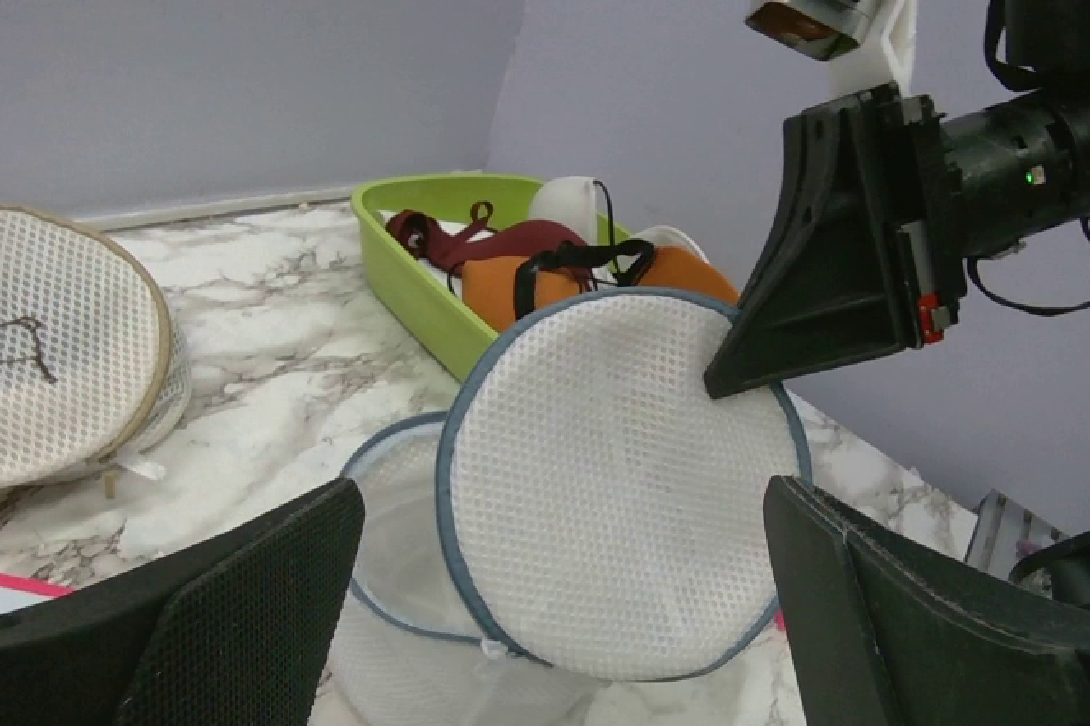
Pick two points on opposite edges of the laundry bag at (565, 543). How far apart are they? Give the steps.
True span ≈ 13.6 cm
Endpoints: (491, 348), (617, 679)
Span in the image = sqrt((617 - 491)^2 + (679 - 348)^2) = 354 px
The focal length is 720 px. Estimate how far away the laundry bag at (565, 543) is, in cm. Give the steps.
Distance from the camera = focal length * true span / span in the image = 720 * 13.6 / 354 = 27.7 cm
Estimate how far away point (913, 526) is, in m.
0.66
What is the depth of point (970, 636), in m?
0.07
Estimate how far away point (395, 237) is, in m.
0.61
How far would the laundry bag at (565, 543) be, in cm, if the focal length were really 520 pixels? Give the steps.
Distance from the camera = focal length * true span / span in the image = 520 * 13.6 / 354 = 20.0 cm
